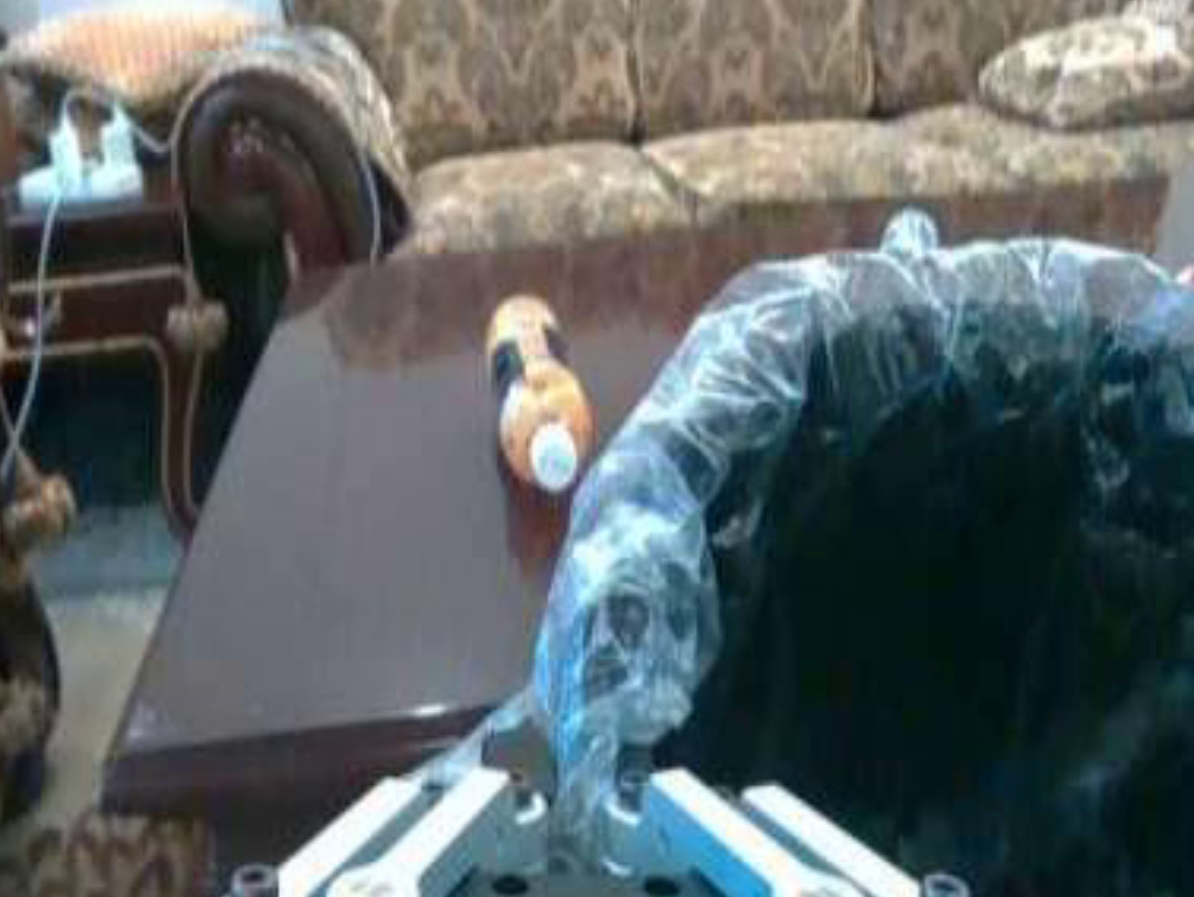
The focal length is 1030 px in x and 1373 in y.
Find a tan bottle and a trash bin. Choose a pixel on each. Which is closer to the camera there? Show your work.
Tan bottle: pixel (543, 404), depth ≈ 72.3 cm
Trash bin: pixel (1091, 572), depth ≈ 26.2 cm
Depths: 26.2 < 72.3
Closer to the camera: trash bin
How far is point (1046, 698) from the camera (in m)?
0.272
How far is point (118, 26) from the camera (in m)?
2.080
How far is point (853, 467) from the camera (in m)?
0.241
